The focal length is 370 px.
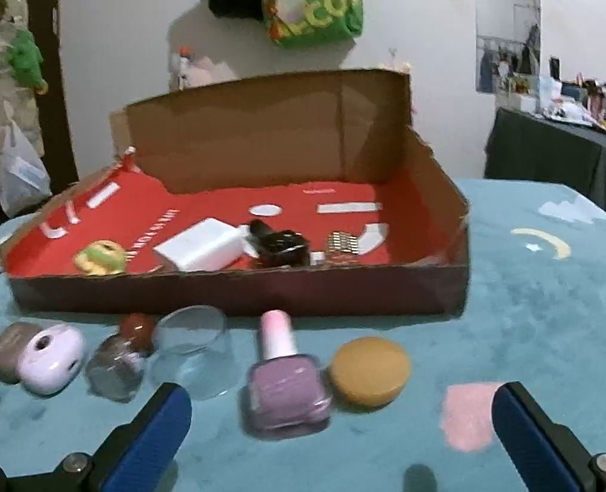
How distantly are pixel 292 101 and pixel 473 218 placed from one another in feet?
0.79

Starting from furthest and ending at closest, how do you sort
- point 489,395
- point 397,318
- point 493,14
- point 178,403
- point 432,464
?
point 493,14 > point 397,318 > point 489,395 > point 432,464 > point 178,403

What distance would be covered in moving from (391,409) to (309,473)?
50 mm

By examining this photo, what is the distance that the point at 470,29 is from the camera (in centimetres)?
111.9

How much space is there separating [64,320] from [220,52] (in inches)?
50.66

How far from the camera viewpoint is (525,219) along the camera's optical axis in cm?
33.3

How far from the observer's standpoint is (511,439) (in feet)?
0.27

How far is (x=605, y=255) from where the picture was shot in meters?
0.25

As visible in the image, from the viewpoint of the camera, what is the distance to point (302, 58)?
1241mm

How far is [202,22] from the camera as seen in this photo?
1187 millimetres

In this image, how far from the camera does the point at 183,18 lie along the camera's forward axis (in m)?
1.18

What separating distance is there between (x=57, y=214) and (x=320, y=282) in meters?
0.29

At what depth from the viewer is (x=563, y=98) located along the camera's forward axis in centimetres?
104.4

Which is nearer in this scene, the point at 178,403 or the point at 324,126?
the point at 178,403

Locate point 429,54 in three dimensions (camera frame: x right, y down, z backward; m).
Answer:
(0.454, -0.738, -1.189)

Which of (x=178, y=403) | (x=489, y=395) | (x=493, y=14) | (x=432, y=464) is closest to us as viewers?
(x=178, y=403)

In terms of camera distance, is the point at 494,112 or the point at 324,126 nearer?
the point at 324,126

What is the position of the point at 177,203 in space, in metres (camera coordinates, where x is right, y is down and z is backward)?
(-0.159, -0.056, -0.444)

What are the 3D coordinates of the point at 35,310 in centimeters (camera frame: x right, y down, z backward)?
(-23.5, 4.9, -25.3)

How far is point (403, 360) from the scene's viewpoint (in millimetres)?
161

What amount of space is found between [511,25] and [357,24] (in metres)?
0.63

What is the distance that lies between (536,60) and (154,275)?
5.194 feet

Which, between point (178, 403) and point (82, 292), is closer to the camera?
point (178, 403)
